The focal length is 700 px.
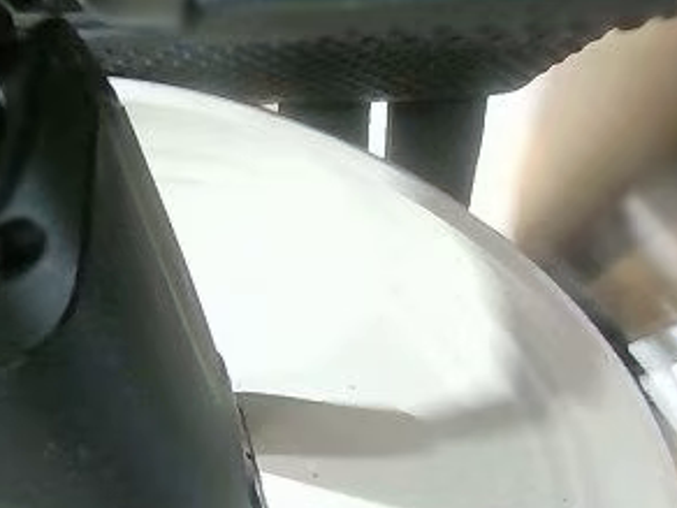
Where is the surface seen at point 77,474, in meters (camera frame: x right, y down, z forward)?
(-0.024, 0.020, 0.059)

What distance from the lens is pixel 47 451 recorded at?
0.057 m

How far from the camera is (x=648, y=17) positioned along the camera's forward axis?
6.4 cm

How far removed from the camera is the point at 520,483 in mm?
140

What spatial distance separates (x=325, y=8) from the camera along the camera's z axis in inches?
2.29

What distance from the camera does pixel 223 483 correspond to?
2.88 inches

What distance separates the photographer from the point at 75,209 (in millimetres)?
52

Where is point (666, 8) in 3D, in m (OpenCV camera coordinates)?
(0.025, -0.018, 0.062)

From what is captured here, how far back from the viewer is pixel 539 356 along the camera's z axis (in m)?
0.124

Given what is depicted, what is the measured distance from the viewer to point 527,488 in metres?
0.140

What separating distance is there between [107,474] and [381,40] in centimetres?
4.5

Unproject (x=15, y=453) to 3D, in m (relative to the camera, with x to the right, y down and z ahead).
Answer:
(-0.028, 0.017, 0.056)

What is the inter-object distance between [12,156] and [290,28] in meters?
0.025

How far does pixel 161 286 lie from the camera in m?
0.062
